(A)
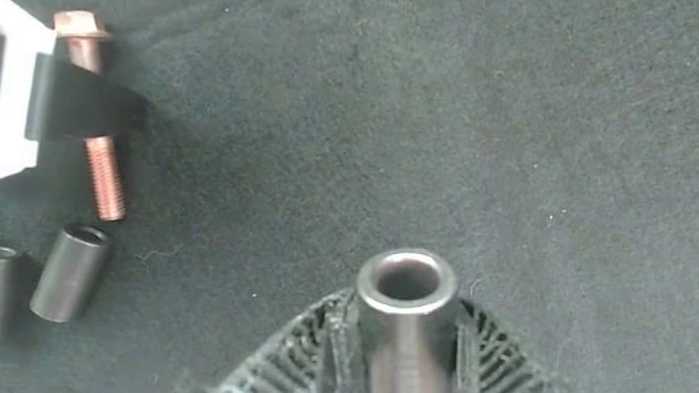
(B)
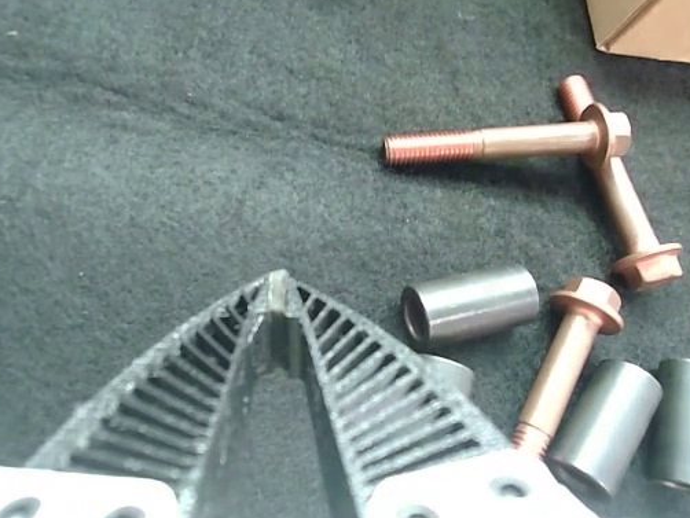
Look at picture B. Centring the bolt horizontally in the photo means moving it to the left.
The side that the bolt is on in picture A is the left.
